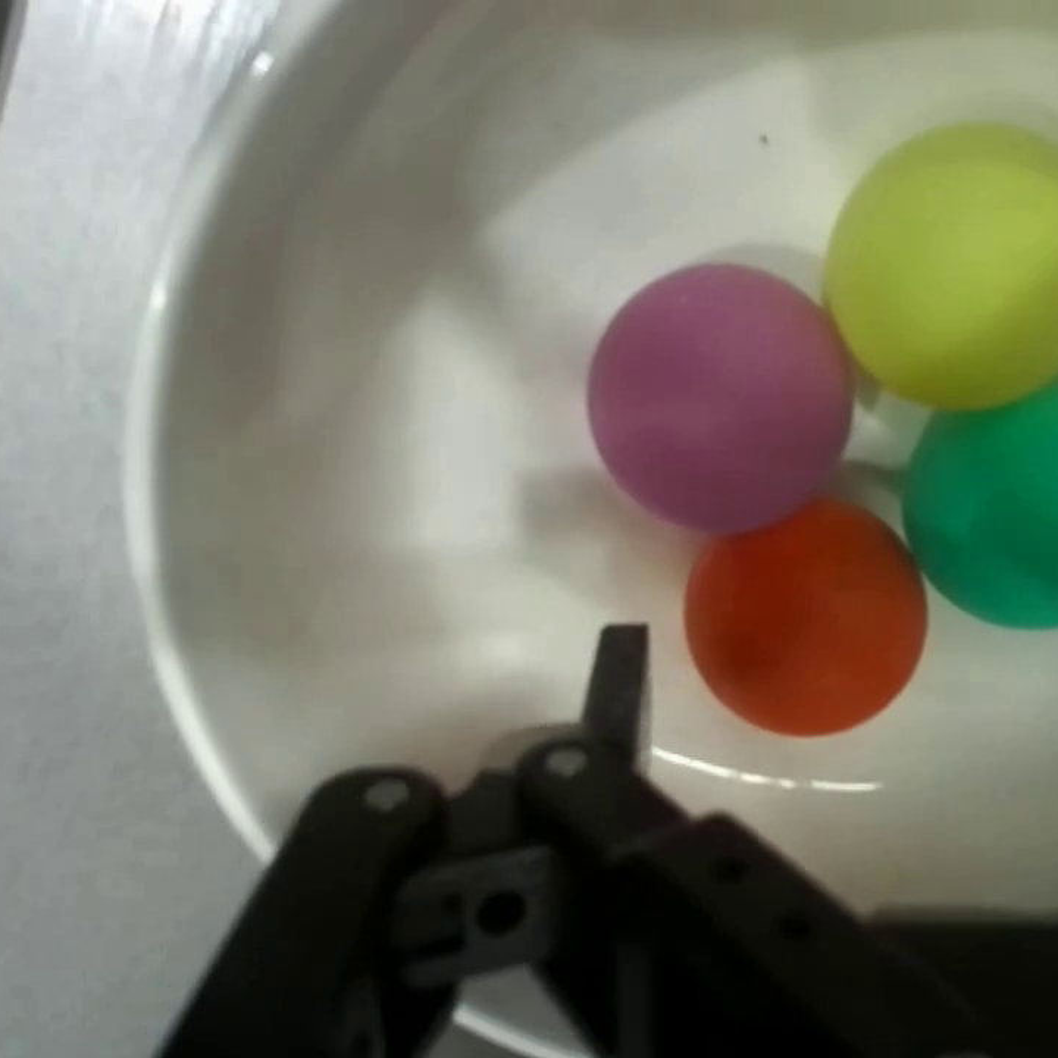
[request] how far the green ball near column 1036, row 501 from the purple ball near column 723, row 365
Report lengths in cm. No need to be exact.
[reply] 5 cm
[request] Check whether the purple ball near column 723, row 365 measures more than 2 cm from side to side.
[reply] Yep
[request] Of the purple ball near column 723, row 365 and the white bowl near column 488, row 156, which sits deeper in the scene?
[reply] The purple ball
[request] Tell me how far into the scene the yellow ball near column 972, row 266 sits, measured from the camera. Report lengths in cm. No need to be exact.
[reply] 15 cm
